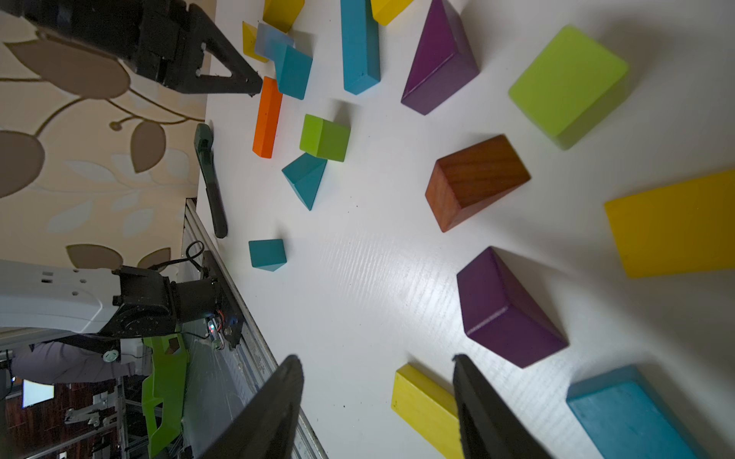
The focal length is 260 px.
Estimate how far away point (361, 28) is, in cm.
19.9
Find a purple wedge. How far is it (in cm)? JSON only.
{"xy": [510, 310], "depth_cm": 11.6}
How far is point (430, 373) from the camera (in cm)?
17.8
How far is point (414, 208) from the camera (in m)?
0.183
